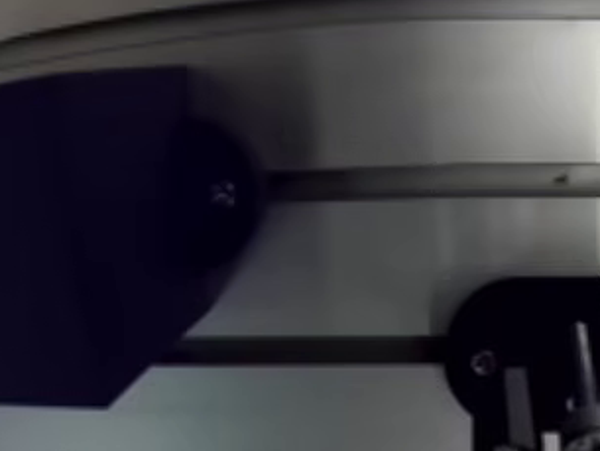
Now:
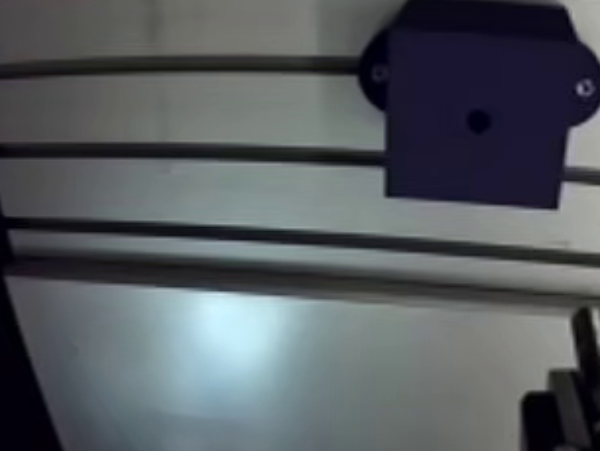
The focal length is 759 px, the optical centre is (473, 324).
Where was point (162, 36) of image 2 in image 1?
out of view
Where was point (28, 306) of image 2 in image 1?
out of view
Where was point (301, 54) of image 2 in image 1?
out of view
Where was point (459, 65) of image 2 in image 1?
out of view
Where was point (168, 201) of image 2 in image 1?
out of view
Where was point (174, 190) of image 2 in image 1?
out of view
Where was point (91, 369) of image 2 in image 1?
out of view
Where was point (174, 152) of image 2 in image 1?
out of view
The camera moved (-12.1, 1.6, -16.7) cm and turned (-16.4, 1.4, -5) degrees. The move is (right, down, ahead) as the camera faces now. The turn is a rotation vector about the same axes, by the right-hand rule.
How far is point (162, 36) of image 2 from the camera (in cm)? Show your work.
Match in image 1: out of view, so can't triangulate
Depth ≈ 34.2 cm
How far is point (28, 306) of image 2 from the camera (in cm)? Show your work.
Match in image 1: out of view, so can't triangulate
Depth ≈ 42.7 cm
